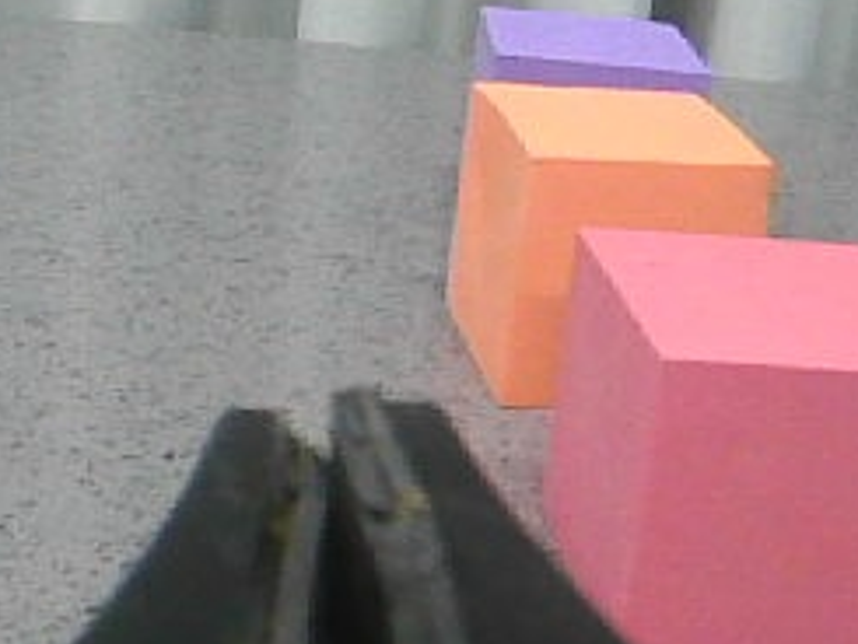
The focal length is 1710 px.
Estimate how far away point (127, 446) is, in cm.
36.0
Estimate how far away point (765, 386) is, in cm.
28.2
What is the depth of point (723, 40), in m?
0.734
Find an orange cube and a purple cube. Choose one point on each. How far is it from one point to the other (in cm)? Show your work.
Orange cube: pixel (555, 162), depth: about 37.8 cm
Purple cube: pixel (523, 47), depth: about 48.1 cm
Difference in the image plane: about 3.1 cm
Depth difference = 48.1 - 37.8 = 10.3 cm
Distance = sqrt(difference in the image plane^2 + depth difference^2) = sqrt(3.1^2 + 10.3^2) = 10.8 cm
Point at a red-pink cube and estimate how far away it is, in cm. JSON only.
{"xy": [775, 425], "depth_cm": 28.4}
